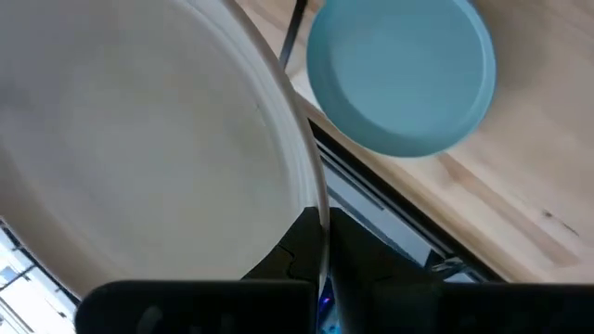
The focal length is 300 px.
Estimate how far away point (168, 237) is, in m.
0.165
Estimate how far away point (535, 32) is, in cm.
21.9
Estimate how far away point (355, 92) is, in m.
0.343
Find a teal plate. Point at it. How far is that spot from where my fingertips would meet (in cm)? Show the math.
Where the fingertips would meet: pixel (326, 222), depth ~ 11.0 cm
Teal plate: pixel (401, 55), depth ~ 28.6 cm
Ahead = object depth - fingertip depth = 28.6 - 11.0 = 17.6 cm
Right of the fingertips ~ 8.8 cm
Down from the fingertips ~ -12.8 cm
Distance = sqrt(ahead**2 + right**2 + down**2) = sqrt(17.6**2 + 8.8**2 + (-12.8)**2) = 23.5 cm
